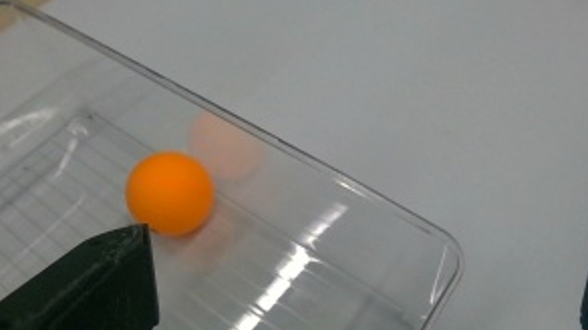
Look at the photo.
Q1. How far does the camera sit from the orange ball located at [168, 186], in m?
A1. 0.205 meters

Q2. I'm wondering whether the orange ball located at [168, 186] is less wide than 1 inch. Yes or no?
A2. no

